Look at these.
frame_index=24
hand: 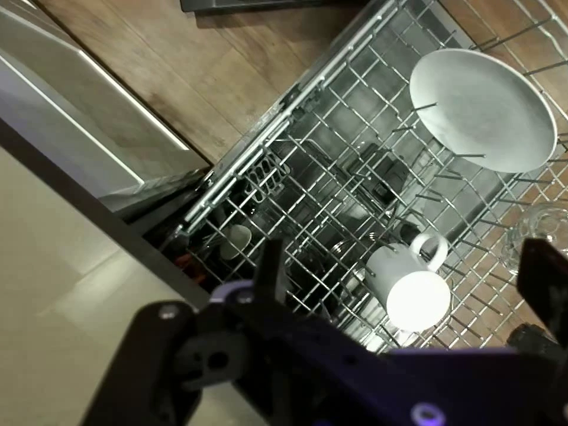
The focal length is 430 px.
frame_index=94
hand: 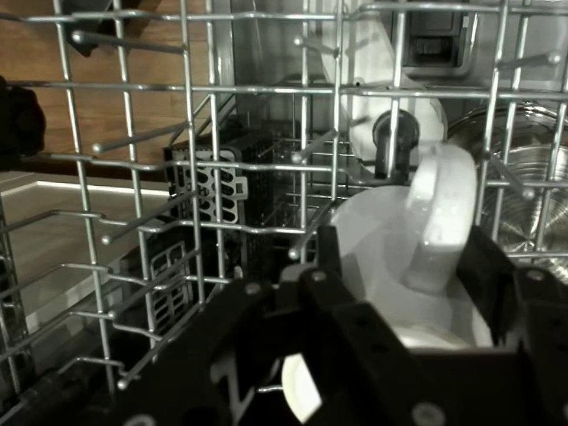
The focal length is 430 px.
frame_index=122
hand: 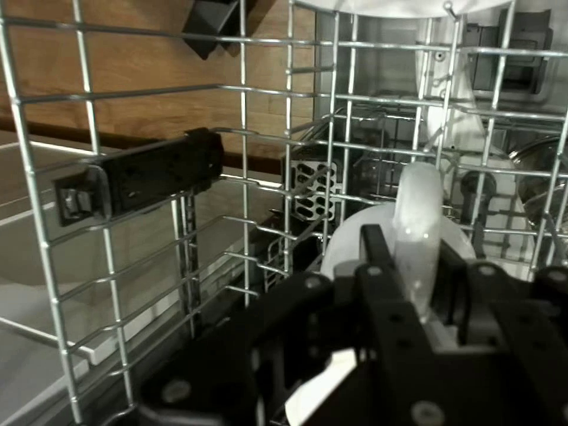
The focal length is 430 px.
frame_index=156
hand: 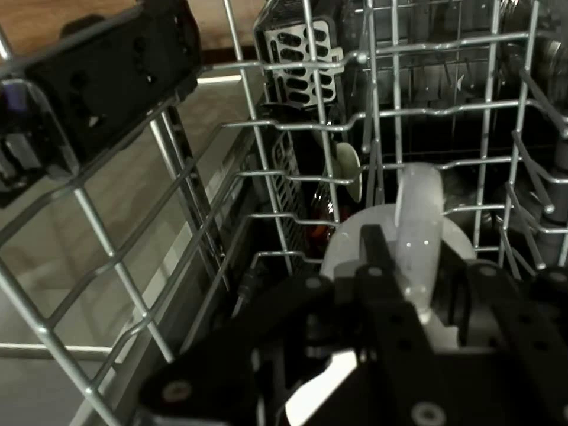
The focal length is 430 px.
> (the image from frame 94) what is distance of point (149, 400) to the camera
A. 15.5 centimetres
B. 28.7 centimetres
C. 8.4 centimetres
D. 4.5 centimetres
C
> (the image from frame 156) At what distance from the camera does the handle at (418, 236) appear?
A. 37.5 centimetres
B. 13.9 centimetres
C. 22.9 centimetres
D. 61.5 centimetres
B
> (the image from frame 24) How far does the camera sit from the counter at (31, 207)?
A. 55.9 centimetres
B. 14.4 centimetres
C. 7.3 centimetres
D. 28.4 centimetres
D
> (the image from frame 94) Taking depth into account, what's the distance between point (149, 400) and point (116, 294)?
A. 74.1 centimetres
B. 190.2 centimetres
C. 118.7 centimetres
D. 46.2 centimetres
D
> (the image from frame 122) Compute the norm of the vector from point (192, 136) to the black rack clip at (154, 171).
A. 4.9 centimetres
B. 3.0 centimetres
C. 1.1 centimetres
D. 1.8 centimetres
A
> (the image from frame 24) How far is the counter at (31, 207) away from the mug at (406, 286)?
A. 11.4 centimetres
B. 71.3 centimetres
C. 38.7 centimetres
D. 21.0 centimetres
C
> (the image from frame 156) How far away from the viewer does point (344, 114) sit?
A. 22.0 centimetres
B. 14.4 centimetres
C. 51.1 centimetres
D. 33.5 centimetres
C
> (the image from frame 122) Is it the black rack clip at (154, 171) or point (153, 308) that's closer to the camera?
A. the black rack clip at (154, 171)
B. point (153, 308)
A
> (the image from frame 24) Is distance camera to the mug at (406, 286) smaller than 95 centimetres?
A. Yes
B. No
A
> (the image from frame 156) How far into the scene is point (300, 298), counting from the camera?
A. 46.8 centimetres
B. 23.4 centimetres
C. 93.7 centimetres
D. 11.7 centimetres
D
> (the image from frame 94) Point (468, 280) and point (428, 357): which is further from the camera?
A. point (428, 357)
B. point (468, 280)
B
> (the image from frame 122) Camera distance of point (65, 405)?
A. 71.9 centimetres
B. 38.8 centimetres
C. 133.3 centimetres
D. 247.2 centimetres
B
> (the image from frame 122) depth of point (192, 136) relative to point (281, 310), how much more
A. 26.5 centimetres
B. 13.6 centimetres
A
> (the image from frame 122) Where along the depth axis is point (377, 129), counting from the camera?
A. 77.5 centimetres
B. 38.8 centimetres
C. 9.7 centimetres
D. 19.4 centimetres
A
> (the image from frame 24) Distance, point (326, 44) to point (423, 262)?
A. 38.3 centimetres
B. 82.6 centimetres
B
